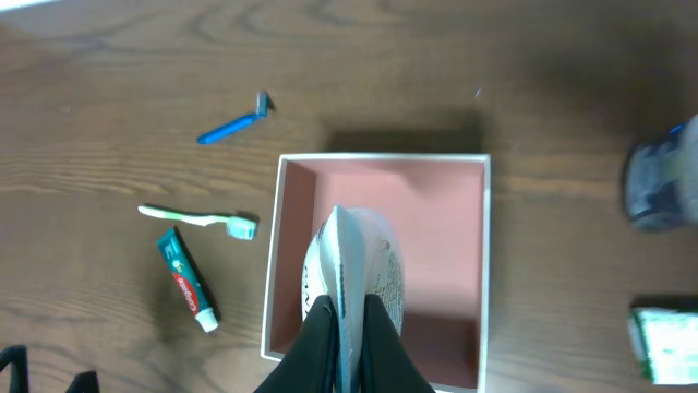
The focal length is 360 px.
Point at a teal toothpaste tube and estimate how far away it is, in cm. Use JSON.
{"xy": [170, 245], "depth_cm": 46.5}
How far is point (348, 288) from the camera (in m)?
0.083
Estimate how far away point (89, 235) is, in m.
0.523
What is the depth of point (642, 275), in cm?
32.0
